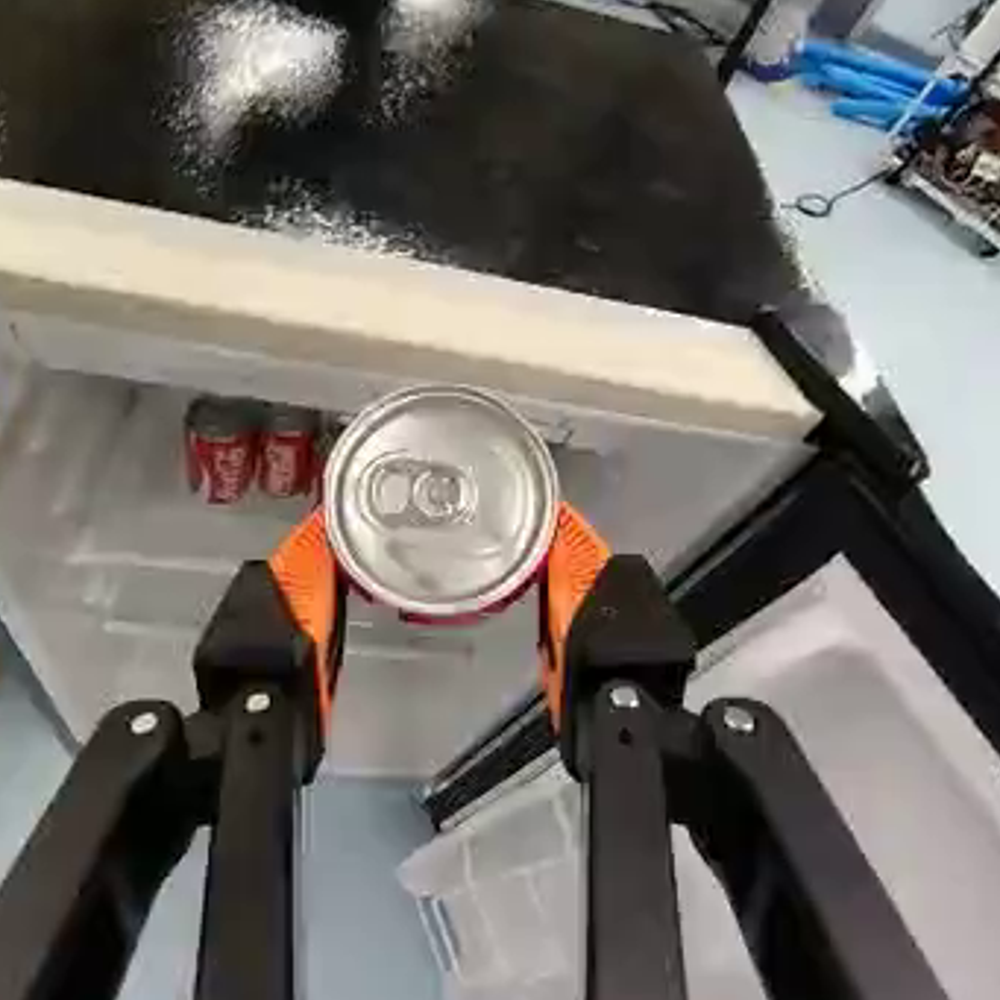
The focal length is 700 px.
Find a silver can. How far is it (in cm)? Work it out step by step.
Location: (438, 473)
Opposite edges: (324, 502), (555, 502)
Span in the image = 555 − 324 = 231 px
Actual span ≈ 5.7 cm
Depth = focal length × actual span ÷ span in the image = 700 × 5.7 ÷ 231 = 17.3 cm
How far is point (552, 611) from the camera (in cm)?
15.4
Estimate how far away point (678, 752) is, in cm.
12.2
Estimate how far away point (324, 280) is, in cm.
29.2
